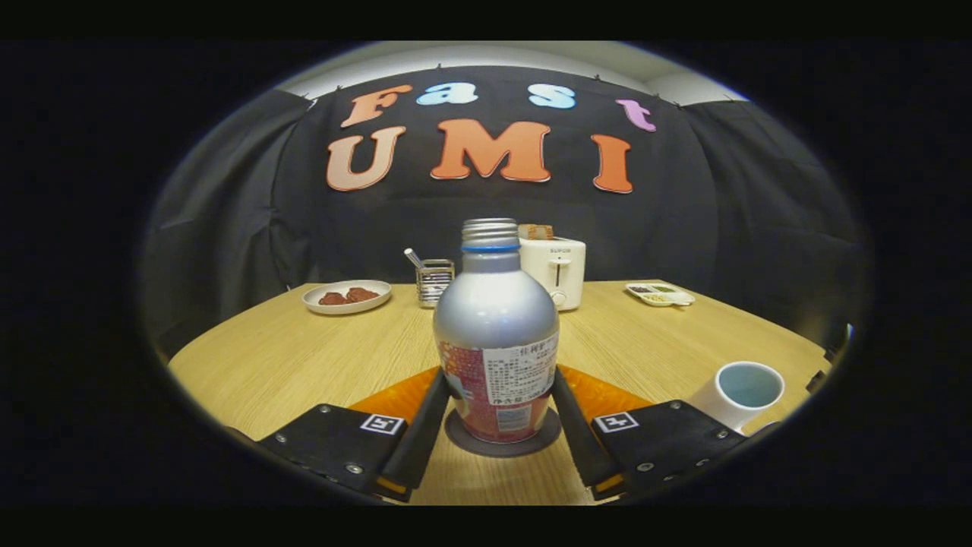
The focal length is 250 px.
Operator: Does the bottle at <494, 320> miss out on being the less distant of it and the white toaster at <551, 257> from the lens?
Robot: no
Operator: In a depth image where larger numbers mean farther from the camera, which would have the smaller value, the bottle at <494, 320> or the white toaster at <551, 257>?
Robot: the bottle
